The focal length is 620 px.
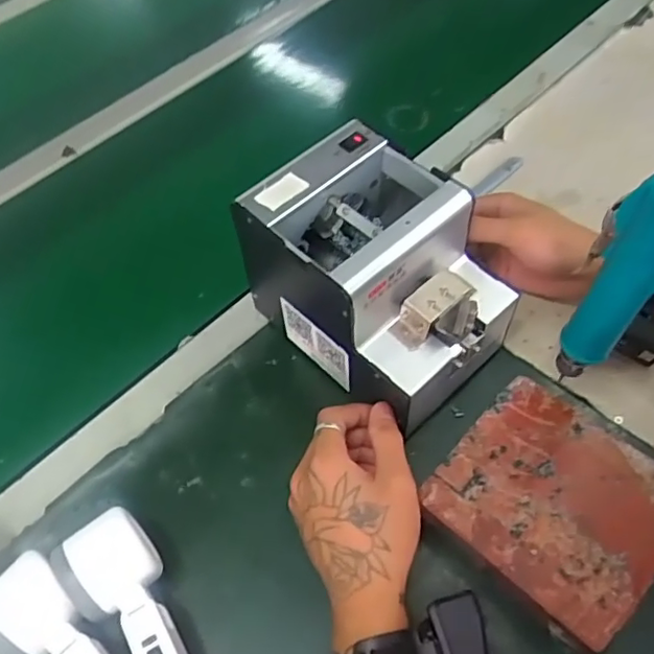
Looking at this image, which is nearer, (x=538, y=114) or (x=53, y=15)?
(x=538, y=114)

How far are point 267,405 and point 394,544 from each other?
0.563 ft

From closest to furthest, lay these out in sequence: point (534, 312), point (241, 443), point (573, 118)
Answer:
point (241, 443) < point (534, 312) < point (573, 118)

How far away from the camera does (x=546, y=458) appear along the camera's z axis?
43.6 centimetres

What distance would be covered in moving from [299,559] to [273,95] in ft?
2.227

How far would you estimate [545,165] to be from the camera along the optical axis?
2.118 ft

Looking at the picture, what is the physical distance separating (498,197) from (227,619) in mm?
392

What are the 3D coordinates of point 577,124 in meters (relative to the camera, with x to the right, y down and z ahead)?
(0.273, -0.221, 0.680)

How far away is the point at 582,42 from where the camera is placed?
76.0 centimetres

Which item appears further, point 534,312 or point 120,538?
point 534,312

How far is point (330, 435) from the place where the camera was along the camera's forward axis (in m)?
0.426

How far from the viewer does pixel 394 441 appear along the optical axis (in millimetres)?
425

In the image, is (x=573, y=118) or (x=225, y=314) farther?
(x=573, y=118)

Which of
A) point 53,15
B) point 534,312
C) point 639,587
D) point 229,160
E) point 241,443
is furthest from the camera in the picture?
point 53,15

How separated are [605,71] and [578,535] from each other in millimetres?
570

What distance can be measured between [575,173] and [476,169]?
0.322 feet

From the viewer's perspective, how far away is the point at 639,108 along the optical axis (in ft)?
2.222

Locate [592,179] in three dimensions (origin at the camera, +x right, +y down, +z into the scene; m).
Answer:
(0.269, -0.150, 0.630)

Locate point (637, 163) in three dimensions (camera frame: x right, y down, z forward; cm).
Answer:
(31.7, -16.7, 63.4)

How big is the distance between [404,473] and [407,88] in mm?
1000

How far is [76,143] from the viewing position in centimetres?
72.6

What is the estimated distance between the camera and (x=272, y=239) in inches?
17.09

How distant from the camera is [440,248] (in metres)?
0.460
